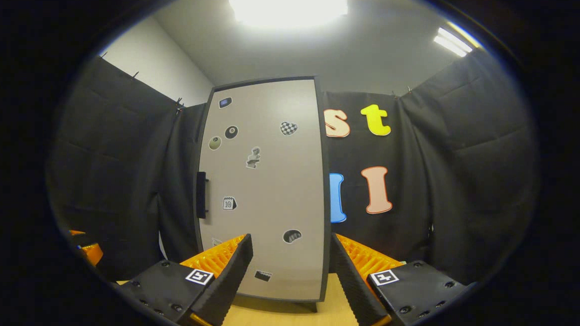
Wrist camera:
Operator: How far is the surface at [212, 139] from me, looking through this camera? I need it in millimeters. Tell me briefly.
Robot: The surface at [212, 139] is at a depth of 441mm.
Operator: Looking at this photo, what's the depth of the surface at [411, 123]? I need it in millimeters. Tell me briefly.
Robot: From where the picture was taken, the surface at [411, 123] is about 794mm away.
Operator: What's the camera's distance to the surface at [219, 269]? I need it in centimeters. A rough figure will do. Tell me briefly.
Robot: The surface at [219, 269] lies at roughly 8cm from the camera.
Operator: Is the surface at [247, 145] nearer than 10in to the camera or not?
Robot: No
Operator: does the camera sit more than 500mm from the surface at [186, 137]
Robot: Yes
